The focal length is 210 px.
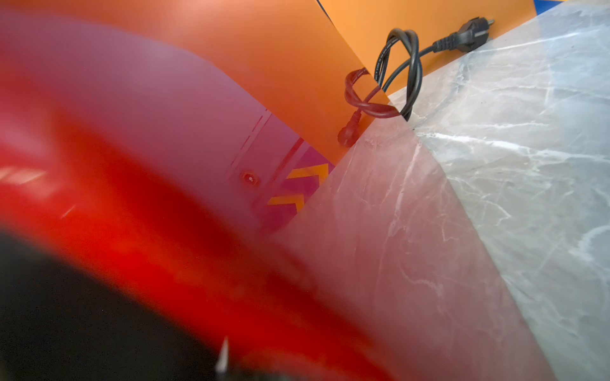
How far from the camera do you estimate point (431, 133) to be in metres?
0.235

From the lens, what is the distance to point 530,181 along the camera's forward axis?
0.141m

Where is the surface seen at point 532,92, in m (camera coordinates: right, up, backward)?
(0.198, 0.074, -0.180)

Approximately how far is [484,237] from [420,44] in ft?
0.991

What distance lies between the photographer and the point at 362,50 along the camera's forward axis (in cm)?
35.9

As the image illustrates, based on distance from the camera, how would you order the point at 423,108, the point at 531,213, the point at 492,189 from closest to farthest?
the point at 531,213
the point at 492,189
the point at 423,108

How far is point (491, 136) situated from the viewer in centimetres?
18.1

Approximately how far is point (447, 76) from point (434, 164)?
0.511 feet

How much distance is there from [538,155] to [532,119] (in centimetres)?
3.7

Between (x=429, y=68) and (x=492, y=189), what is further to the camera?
(x=429, y=68)

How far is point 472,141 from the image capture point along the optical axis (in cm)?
19.1

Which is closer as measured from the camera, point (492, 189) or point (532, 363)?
point (532, 363)

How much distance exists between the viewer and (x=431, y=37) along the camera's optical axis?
311 mm

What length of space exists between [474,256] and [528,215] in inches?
1.51

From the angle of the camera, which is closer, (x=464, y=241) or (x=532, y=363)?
(x=532, y=363)

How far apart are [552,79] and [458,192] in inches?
4.69

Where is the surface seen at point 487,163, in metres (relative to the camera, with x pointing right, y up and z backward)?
(0.150, 0.016, -0.168)

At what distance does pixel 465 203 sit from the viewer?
161mm

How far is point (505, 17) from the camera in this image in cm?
26.8

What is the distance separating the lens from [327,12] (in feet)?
1.112

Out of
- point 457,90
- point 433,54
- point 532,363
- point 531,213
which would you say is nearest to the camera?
point 532,363

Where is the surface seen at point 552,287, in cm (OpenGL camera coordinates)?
(12.5, -4.7, -10.6)

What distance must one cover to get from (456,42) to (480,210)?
23.7 cm
